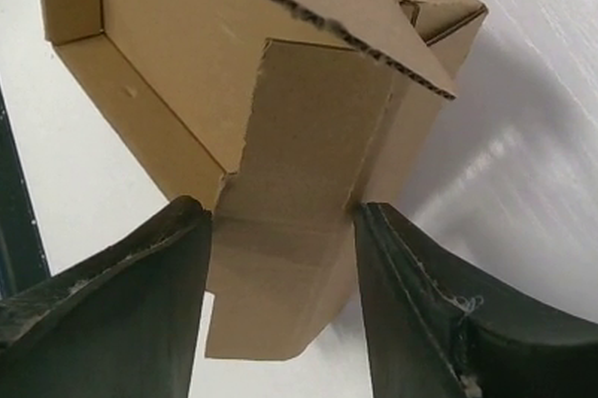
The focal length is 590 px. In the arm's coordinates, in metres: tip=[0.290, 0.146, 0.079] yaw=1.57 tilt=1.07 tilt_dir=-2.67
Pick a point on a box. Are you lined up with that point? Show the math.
Box: at (246, 46)
Where the gripper would land if it went straight down: (281, 211)
Error right in the image ≈ -0.040 m
Error up in the image ≈ 0.050 m
Image right, in the arm's axes = (cos(yaw), sin(yaw)) = (cos(1.57), sin(1.57)) = (0.001, 1.000)
Image up, in the arm's axes = (-sin(yaw), cos(yaw)) = (-1.000, 0.001)
Move = error right × image right + error up × image up = -0.040 × (0.001, 1.000) + 0.050 × (-1.000, 0.001) = (-0.050, -0.040) m
Goal = tip + move = (0.290, 0.146) + (-0.050, -0.040) = (0.240, 0.106) m
Length of the move = √((-0.050)² + (-0.040)²) = 0.064 m
Lined up (within 0.02 m)? 0.064 ≥ 0.02, so no
